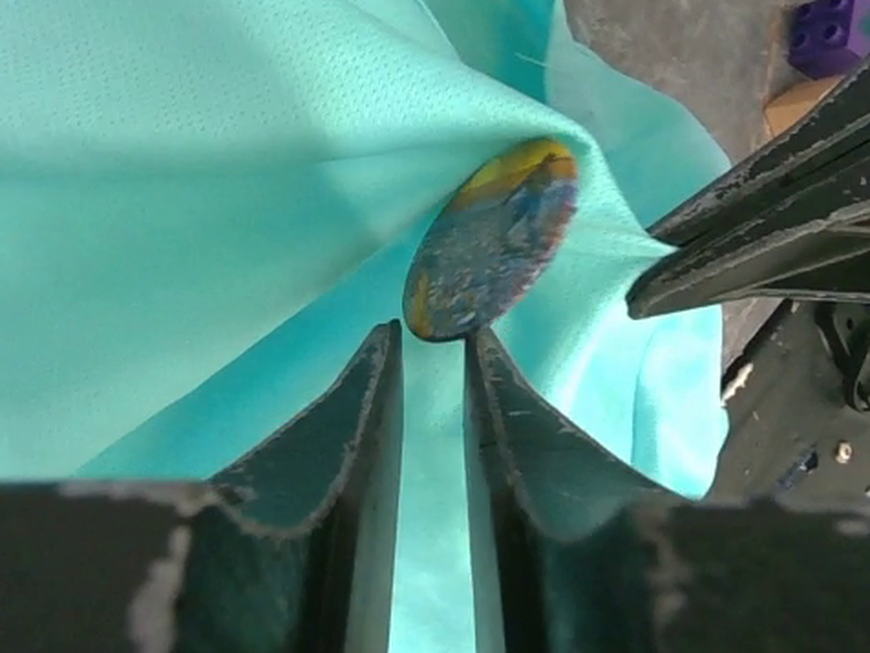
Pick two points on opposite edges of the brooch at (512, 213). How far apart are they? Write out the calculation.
Real span ≈ 4.3 cm
Opposite edges: (420, 337), (564, 145)
Span in the image = √((564 - 420)² + (337 - 145)²) = 240 px
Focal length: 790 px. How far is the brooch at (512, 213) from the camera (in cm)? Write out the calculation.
Distance from the camera = focal length · real span / span in the image = 790 · 4.3 / 240 = 14.2 cm
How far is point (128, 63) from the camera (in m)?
0.150
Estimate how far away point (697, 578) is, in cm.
3.1
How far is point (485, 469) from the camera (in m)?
0.087
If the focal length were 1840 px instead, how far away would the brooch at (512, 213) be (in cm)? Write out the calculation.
Distance from the camera = focal length · real span / span in the image = 1840 · 4.3 / 240 = 33.0 cm
